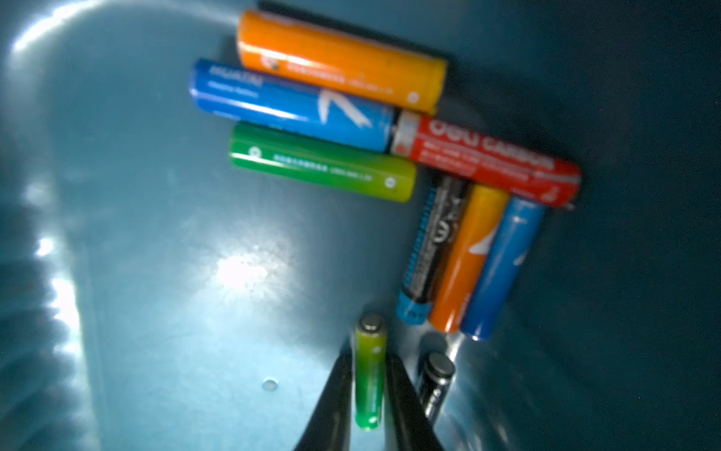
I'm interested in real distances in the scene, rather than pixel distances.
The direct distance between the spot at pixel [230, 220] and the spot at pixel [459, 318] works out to 7 centimetres.
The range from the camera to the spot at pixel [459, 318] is 7 centimetres.
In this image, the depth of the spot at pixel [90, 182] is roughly 6 centimetres.
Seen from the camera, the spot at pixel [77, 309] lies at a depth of 8 centimetres.
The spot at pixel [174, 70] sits 6 centimetres from the camera.
